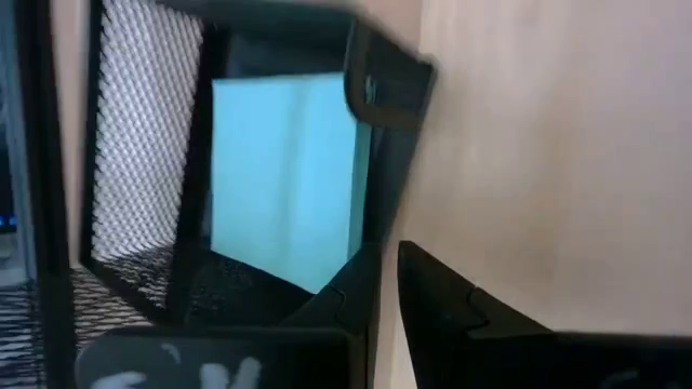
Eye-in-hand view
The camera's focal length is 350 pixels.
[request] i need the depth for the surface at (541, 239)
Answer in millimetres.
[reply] About 112 mm
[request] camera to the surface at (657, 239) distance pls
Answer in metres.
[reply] About 0.098 m
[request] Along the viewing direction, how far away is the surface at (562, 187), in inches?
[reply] About 4.3 in
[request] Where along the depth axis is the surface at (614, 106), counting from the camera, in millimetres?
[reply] About 100 mm
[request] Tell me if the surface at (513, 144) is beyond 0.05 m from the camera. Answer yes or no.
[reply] Yes
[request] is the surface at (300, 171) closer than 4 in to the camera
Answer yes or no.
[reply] No
